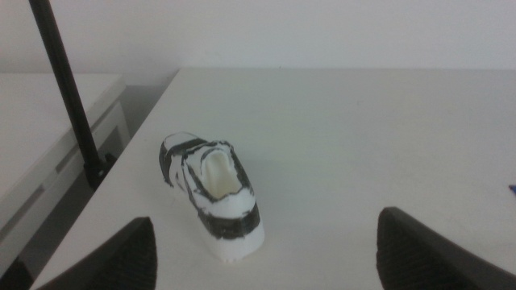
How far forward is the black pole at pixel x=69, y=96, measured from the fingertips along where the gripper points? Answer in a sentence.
Moving straight along its axis, the tool tip reaches the level of the black pole at pixel x=69, y=96 after 0.321 meters.
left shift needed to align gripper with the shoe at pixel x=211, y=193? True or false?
true
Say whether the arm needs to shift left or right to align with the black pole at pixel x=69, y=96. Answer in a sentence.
With respect to the fingers, the black pole at pixel x=69, y=96 is located on the left.
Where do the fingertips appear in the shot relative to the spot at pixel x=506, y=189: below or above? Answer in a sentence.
The fingertips appear below the spot at pixel x=506, y=189 in the shot.
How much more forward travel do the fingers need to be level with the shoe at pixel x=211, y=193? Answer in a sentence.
The approach depth from the fingertips to the shoe at pixel x=211, y=193 is about 0.155 meters.
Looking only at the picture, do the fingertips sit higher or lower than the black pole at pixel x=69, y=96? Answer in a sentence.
In the picture, the fingertips appear lower than the black pole at pixel x=69, y=96.
